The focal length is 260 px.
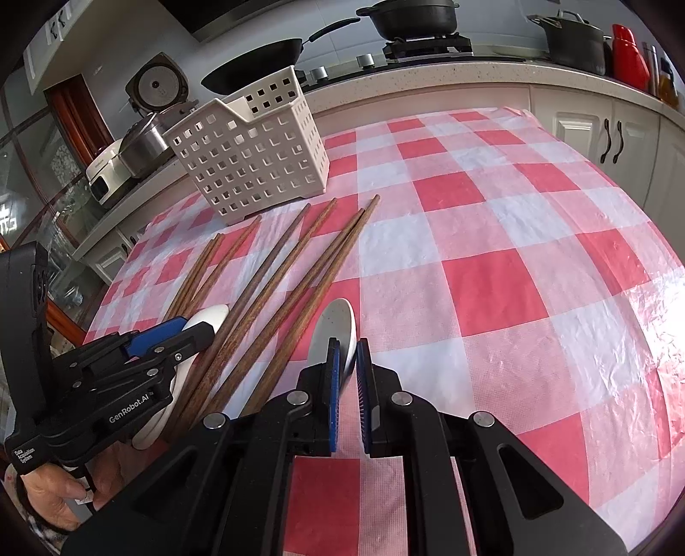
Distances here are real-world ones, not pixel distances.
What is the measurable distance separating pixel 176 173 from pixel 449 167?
54.2 cm

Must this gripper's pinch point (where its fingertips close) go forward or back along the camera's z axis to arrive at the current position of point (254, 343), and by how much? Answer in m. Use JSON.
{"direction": "forward", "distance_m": 0.036}

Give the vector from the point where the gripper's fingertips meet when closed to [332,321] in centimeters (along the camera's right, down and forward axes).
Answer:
(-0.7, -1.6, 0.9)

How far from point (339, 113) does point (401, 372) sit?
442 mm

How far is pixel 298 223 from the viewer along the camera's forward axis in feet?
0.832

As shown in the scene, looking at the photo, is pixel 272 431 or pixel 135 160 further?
pixel 135 160

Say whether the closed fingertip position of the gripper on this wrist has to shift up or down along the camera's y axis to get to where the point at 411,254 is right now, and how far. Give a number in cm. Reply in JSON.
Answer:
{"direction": "up", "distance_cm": 5.6}

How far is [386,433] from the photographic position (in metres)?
0.068

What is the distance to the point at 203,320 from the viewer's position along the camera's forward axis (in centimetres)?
18.9

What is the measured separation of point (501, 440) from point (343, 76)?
1.803 ft

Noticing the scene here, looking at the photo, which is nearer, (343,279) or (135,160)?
(343,279)

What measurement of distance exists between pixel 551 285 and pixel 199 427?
7.41 inches

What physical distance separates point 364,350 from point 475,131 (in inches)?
13.67

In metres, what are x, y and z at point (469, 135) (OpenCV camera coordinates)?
(0.170, -0.198, 0.287)

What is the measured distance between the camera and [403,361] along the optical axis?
13.3cm

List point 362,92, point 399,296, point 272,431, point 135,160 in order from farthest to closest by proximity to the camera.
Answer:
point 135,160
point 362,92
point 399,296
point 272,431

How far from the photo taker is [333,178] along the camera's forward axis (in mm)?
302

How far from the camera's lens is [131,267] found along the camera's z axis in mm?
386

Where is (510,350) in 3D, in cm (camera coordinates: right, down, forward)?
(8.7, 3.5, 11.5)

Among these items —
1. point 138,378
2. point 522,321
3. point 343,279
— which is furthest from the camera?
point 343,279

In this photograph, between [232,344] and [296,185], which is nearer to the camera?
[232,344]

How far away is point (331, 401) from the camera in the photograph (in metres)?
0.080

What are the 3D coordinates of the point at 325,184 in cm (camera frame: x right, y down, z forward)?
(-2.1, -10.9, 27.9)

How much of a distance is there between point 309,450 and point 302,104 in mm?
301

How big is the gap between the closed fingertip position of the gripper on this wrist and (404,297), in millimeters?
55

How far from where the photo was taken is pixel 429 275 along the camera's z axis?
0.164m

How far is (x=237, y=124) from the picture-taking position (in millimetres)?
212
